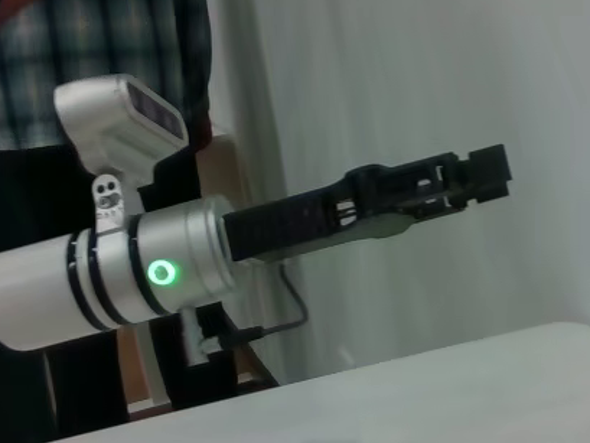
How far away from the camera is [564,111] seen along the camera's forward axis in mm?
746

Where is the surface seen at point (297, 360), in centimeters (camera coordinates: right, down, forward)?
(0.6, 31.0, 194.1)

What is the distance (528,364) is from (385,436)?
0.155m

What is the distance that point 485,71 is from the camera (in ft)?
2.833

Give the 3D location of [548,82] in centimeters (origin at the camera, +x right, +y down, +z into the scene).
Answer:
(22.2, -12.1, 76.0)

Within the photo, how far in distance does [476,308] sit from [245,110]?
3.322ft

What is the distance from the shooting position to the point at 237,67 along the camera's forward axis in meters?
1.882

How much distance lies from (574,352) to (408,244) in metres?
0.432

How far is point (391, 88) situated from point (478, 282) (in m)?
0.279

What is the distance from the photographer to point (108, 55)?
4.493 feet

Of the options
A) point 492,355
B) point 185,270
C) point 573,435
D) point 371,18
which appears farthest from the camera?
point 371,18

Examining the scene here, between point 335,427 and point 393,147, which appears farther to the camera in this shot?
point 393,147

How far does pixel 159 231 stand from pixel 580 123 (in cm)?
43.4

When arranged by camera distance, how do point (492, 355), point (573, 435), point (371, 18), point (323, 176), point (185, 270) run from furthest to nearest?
point (323, 176) > point (371, 18) > point (492, 355) > point (573, 435) > point (185, 270)

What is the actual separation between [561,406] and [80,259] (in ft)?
1.300

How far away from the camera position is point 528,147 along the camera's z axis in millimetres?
814

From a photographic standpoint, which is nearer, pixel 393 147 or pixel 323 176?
pixel 393 147

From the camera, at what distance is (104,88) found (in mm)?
437

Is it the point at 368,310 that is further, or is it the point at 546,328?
the point at 368,310

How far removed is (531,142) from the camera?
80.6cm

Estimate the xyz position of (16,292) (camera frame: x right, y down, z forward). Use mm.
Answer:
(-138, 36, 451)

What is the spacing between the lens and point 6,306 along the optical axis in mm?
452

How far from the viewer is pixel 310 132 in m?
1.474
